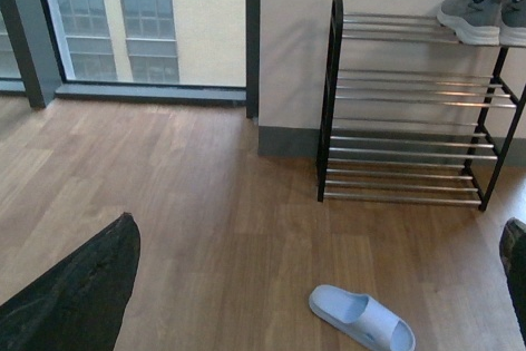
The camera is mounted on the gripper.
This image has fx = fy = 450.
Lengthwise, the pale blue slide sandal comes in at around 19.3 centimeters.
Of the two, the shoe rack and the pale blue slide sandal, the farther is the shoe rack.
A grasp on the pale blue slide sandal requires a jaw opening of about 7.6 centimeters.
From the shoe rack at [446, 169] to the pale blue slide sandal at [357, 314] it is 58.4 centimeters.
